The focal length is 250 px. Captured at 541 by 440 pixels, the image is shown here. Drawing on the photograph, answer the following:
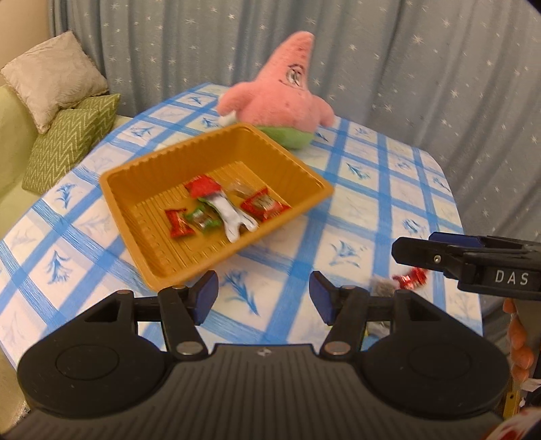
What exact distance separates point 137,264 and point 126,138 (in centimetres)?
37.2

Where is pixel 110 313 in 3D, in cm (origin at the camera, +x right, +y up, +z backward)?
(-5.7, -3.7, -7.6)

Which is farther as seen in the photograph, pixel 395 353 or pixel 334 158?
pixel 334 158

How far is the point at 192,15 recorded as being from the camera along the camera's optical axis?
0.632 m

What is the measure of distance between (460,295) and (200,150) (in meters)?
0.509

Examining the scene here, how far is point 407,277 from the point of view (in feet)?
1.053

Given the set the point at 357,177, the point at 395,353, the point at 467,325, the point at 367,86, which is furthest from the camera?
the point at 367,86

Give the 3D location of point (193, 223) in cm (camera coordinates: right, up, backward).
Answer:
(-9.8, -1.3, -34.4)

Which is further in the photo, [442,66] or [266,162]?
[442,66]

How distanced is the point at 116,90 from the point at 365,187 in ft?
3.758

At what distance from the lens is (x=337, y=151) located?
55.2 cm

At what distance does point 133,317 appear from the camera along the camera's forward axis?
0.246 feet

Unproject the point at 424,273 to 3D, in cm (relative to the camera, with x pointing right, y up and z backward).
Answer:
(25.1, -9.2, -32.9)

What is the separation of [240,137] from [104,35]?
3.199 feet

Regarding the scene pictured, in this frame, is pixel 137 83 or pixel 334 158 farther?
pixel 137 83

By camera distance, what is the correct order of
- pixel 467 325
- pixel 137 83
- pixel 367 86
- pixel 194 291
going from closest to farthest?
pixel 194 291 → pixel 467 325 → pixel 367 86 → pixel 137 83

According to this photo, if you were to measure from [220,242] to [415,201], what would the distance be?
0.409 m

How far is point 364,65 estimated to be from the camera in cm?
56.2

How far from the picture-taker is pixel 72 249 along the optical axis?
0.287m

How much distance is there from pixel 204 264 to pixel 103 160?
356mm

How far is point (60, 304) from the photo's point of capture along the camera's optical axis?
9.03 inches

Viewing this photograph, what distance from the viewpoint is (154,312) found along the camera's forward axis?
0.278 feet

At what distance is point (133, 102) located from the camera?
994 mm
